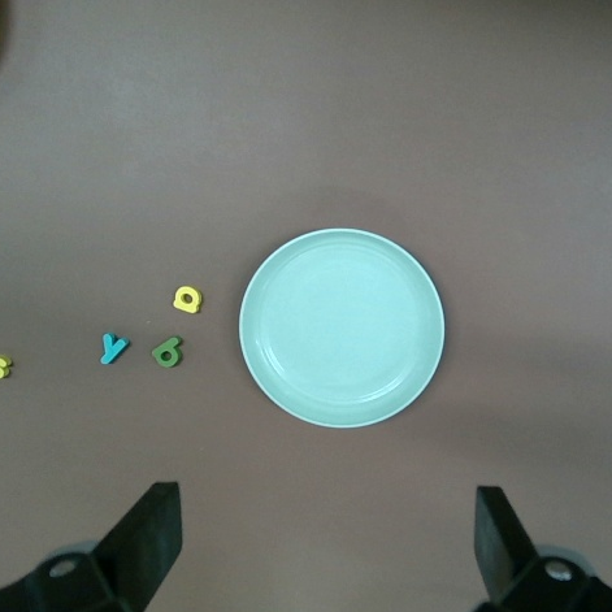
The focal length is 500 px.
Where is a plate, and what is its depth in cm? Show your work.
Pixel: (341, 324)
Edges: (239, 328), (443, 328)
Size in the image = 443 - 239 = 204 px
Actual size: about 19.7 cm
Depth = focal length * actual size / size in the image = 500 * 19.7 / 204 = 48.3 cm
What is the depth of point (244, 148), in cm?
47.8
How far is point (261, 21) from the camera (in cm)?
45.5
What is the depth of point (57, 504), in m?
0.561
